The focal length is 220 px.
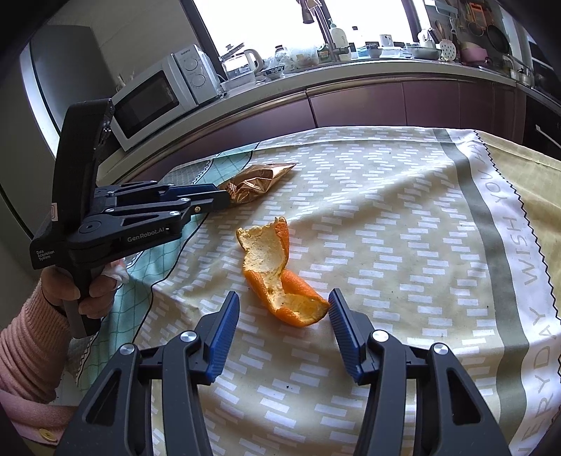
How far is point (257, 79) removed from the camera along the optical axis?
636 mm

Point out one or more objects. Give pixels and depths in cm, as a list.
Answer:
- orange peel (277, 277): 13.9 cm

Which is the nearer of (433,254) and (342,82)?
(433,254)

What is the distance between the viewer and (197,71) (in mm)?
535

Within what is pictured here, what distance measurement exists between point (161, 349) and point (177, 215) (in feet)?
0.268

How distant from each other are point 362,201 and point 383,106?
612 millimetres

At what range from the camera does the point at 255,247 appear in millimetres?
161

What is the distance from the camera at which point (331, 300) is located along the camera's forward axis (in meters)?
0.113

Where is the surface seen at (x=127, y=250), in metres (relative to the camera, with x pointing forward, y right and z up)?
(0.107, -0.095, -0.005)

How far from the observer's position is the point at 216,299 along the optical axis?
0.514ft

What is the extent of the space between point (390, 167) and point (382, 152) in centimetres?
3.5

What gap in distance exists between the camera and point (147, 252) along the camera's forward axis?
237 millimetres

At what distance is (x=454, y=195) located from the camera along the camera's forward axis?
145mm

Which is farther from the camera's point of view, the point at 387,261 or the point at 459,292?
the point at 387,261

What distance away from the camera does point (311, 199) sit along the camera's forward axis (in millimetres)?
200

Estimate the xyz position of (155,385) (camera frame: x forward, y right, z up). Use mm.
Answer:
(115, -96, -108)

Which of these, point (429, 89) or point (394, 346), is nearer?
point (394, 346)

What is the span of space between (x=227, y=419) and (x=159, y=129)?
890mm
